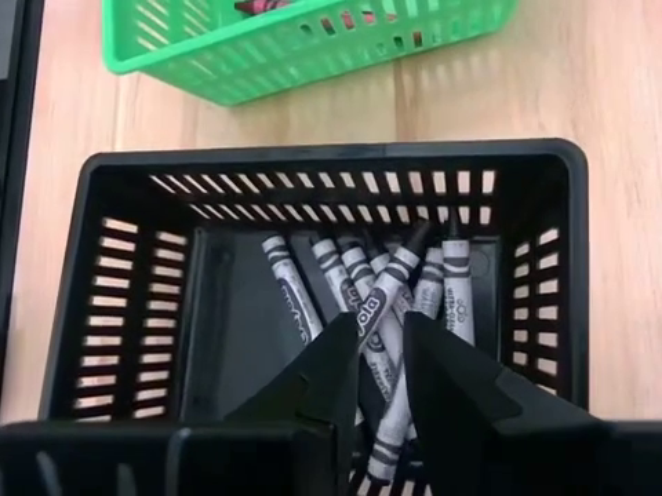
The camera's distance to the grey crayon near 375,346 comes out to 15.0 centimetres.
The camera's distance to point 388,61 comes out to 18.1 centimetres.
The camera's distance to the black basket near 111,331 comes out to 15.8 centimetres.
The camera's distance to point 497,66 comes out to 16.8 centimetres.
